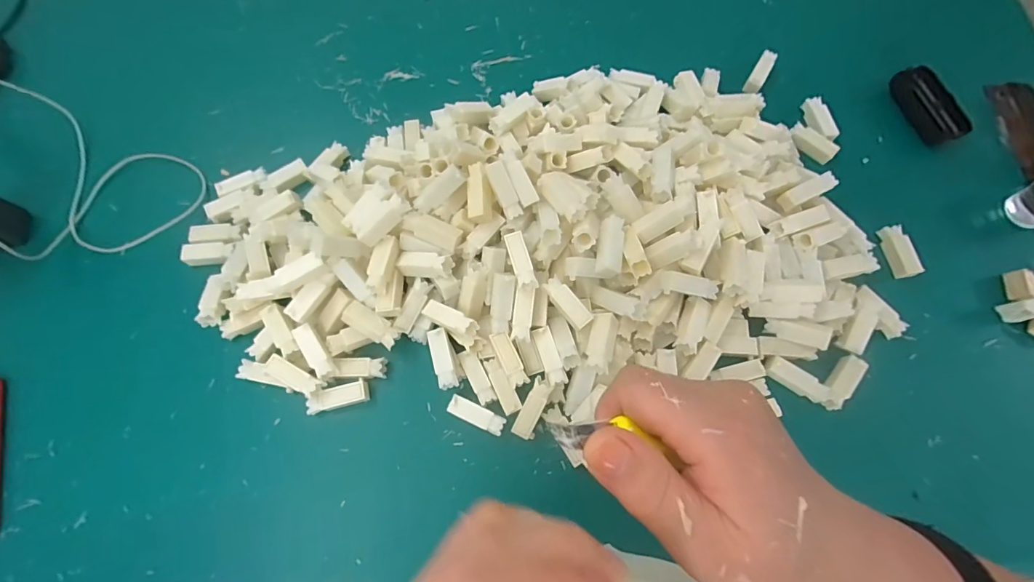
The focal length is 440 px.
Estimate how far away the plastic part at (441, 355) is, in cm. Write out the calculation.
Opposite edges: (437, 327), (451, 388)
True span ~ 6.6 cm
Span in pixels = sqrt((451 - 437)**2 + (388 - 327)**2) = 63 px
Depth = focal length * true span / span in pixels = 440 * 6.6 / 63 = 46.1 cm
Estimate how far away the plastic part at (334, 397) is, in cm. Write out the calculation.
Opposite edges: (306, 405), (368, 389)
True span ~ 7.0 cm
Span in pixels = sqrt((368 - 306)**2 + (405 - 389)**2) = 64 px
Depth = focal length * true span / span in pixels = 440 * 7.0 / 64 = 48.1 cm
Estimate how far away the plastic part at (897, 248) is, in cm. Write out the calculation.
Opposite edges: (887, 226), (910, 277)
True span ~ 6.7 cm
Span in pixels = sqrt((910 - 887)**2 + (277 - 226)**2) = 56 px
Depth = focal length * true span / span in pixels = 440 * 6.7 / 56 = 52.6 cm
